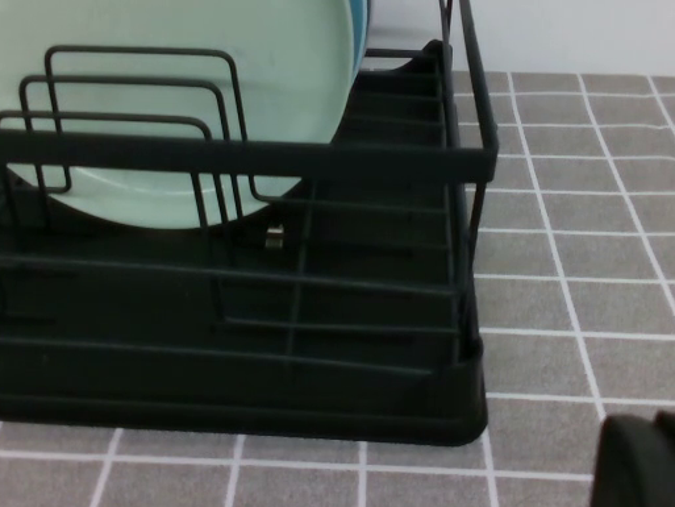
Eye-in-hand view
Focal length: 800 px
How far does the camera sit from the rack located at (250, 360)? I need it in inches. It's about 12.8 inches away.
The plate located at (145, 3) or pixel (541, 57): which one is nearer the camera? The closer one is the plate located at (145, 3).
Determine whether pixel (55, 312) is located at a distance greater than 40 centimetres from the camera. No.
